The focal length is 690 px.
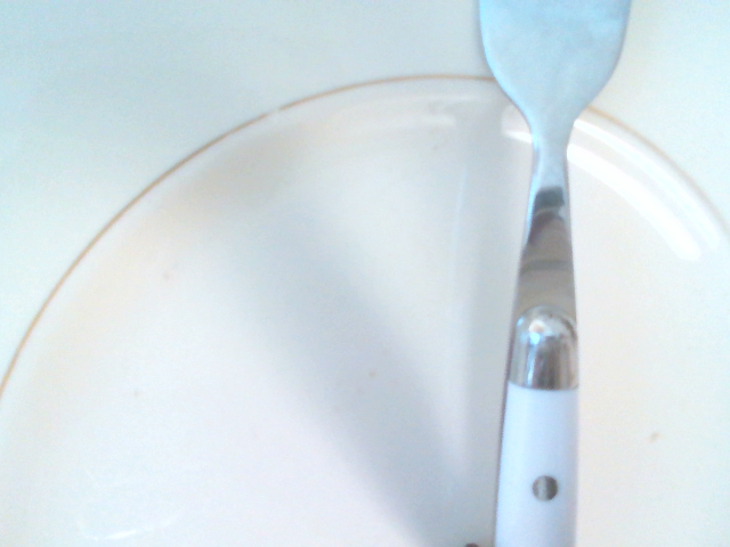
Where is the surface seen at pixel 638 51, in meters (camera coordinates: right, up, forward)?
(0.056, 0.044, 0.143)

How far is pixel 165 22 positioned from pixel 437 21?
50 mm

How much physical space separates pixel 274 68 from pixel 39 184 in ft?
0.149

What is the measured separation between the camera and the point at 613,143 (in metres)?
0.145

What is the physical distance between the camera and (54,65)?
118 mm

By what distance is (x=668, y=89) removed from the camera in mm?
147

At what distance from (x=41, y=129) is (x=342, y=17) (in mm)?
56

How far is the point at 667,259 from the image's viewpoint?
15.1 cm

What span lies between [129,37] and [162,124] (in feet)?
0.050

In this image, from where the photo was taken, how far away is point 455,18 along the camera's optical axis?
0.437ft

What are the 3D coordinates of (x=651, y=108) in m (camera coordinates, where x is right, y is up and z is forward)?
(0.060, 0.033, 0.146)

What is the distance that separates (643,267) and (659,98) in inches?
1.40

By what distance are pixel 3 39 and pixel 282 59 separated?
0.046m

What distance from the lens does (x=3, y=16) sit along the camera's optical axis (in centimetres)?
11.5

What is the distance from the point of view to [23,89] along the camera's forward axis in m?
0.117

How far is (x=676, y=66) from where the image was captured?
0.480 ft

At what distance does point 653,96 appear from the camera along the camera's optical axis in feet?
0.478

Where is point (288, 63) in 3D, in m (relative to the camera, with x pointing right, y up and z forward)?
(-0.014, 0.037, 0.127)
